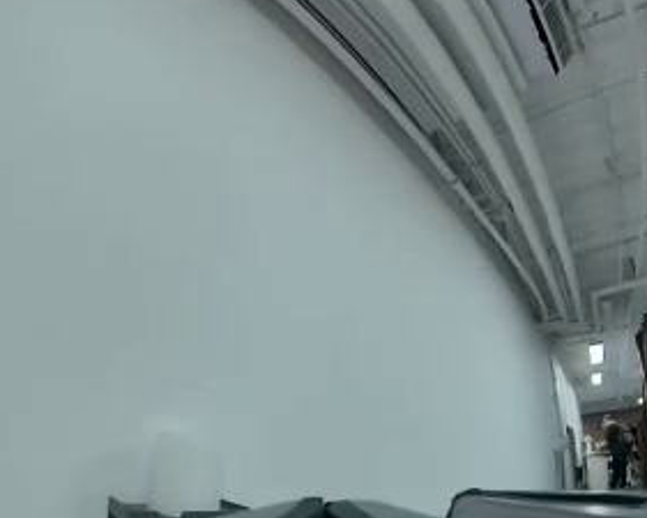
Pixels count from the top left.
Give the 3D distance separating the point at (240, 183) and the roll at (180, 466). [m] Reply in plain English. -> The distance separating the point at (240, 183) and the roll at (180, 466) is roughly 0.55 m.
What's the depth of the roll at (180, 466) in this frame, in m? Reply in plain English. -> The depth of the roll at (180, 466) is 0.41 m.
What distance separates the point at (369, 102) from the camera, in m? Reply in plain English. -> The camera's distance to the point at (369, 102) comes out to 1.52 m.
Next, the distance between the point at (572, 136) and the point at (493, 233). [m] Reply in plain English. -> As the crow flies, the point at (572, 136) to the point at (493, 233) is 0.82 m.
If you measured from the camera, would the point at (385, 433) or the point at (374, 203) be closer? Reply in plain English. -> In the depth comparison of the point at (385, 433) and the point at (374, 203), the closer one is the point at (385, 433).
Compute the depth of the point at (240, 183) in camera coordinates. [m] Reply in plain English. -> The estimated depth of the point at (240, 183) from the camera is 0.73 m.
